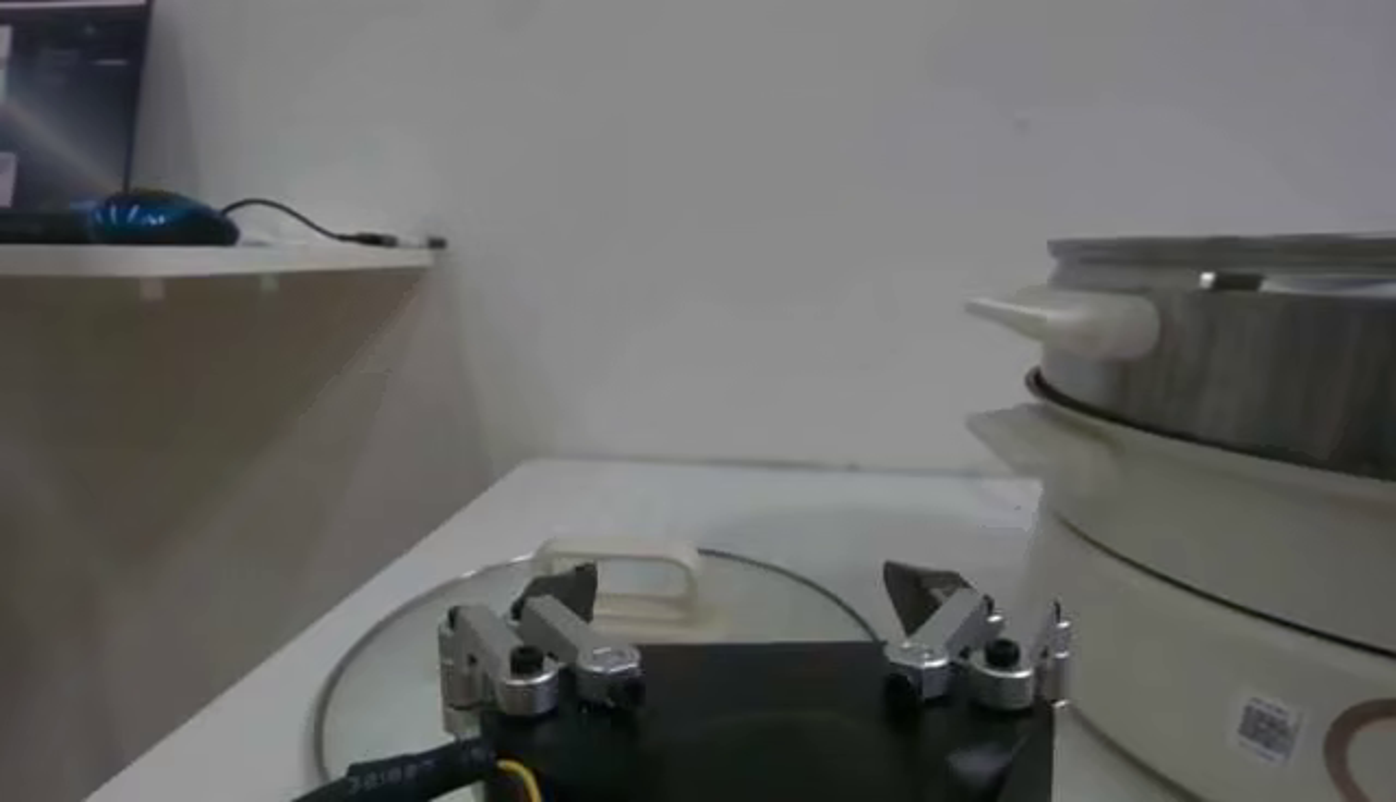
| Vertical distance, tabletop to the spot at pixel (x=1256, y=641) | 9.0 centimetres |
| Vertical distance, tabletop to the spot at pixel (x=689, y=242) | 21.6 centimetres |
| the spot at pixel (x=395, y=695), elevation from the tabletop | 0.0 centimetres |
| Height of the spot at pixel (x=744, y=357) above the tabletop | 10.8 centimetres |
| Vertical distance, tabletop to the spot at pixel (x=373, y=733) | 0.0 centimetres |
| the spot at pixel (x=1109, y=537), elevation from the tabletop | 10.4 centimetres |
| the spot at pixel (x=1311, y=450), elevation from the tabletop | 16.0 centimetres |
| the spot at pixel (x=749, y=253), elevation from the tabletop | 20.6 centimetres |
